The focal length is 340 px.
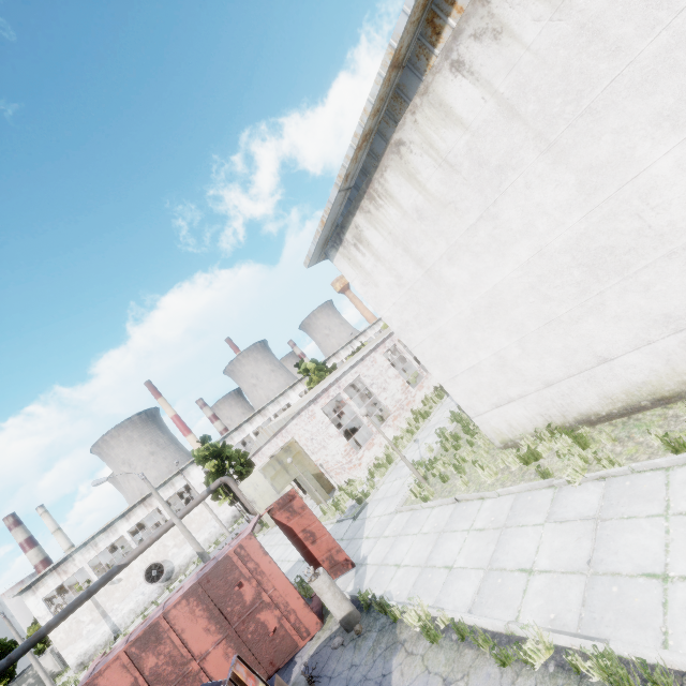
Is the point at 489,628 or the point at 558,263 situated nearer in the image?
the point at 489,628

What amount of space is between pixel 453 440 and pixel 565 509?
6814 millimetres

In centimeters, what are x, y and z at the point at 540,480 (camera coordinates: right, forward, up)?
(429, 745, -299)

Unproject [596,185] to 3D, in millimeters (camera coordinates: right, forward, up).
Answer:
(4391, 5941, 2720)

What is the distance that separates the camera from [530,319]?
7.71 m

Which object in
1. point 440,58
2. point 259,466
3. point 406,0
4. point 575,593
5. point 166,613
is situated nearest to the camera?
point 575,593

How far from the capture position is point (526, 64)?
5773 mm

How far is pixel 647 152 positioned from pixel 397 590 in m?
9.93

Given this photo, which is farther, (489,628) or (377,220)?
(377,220)

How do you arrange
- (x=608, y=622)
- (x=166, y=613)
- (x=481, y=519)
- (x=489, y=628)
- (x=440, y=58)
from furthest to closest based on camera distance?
(x=166, y=613) > (x=481, y=519) > (x=440, y=58) > (x=489, y=628) > (x=608, y=622)

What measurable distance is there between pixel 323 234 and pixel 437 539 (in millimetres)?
8650

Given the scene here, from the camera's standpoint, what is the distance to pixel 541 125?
6.02 meters

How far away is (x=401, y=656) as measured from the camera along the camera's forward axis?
21.0 feet

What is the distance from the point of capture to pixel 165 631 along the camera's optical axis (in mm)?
8859

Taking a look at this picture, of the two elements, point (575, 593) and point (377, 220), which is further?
point (377, 220)

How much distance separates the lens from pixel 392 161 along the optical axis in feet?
26.2

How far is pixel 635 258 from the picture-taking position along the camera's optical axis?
6.07 m

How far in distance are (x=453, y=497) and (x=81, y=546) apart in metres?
44.8

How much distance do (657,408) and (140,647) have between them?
13.3 meters

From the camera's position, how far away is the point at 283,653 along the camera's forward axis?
29.4 feet

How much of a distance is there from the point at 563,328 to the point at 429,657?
675 centimetres

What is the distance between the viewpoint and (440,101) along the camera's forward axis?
22.4 feet

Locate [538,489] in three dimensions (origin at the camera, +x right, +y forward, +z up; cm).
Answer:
(428, 750, -320)
